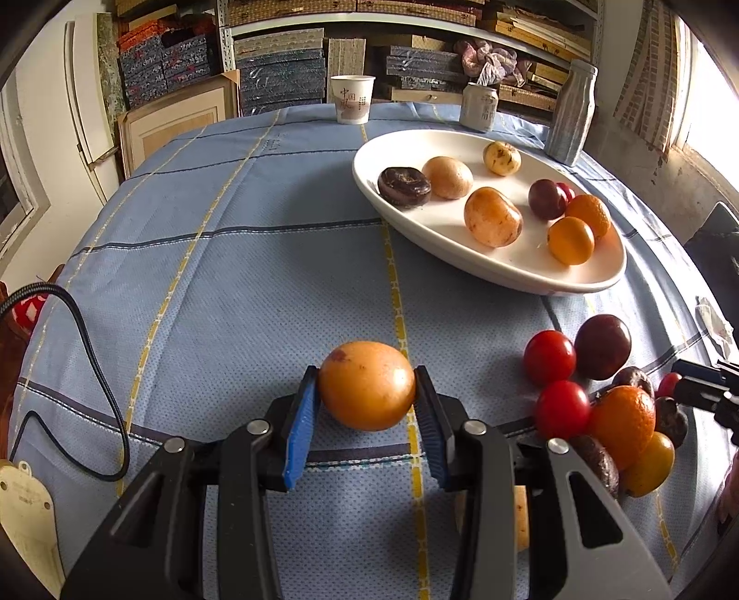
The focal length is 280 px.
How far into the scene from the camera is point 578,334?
0.437 feet

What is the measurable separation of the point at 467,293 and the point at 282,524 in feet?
0.538

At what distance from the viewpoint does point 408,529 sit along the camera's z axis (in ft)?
0.299

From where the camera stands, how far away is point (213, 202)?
240 mm

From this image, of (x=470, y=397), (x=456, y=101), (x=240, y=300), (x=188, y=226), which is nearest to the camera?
(x=470, y=397)

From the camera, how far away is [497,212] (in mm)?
162

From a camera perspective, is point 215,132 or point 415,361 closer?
point 415,361

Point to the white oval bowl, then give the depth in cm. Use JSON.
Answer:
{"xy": [462, 259], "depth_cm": 14.4}

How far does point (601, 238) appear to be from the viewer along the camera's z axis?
18.6 cm

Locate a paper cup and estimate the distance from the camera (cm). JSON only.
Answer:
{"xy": [352, 99], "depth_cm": 36.1}

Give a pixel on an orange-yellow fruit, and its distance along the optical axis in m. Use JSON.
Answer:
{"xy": [367, 386], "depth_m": 0.101}

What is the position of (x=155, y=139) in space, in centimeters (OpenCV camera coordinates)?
(-94.5, -74.4, 84.9)

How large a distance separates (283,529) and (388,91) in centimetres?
143.3

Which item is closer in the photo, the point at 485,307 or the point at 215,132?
the point at 485,307

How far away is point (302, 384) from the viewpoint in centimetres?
10.3

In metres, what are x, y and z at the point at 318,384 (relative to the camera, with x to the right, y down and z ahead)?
(-0.019, 0.033, 0.111)

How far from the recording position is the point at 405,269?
18.4 cm

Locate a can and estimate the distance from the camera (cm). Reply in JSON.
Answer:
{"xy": [481, 109], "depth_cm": 37.7}

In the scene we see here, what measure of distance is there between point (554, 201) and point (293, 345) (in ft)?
0.786

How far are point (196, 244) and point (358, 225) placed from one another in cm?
13.3

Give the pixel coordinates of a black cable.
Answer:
(93, 351)

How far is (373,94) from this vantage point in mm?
1101
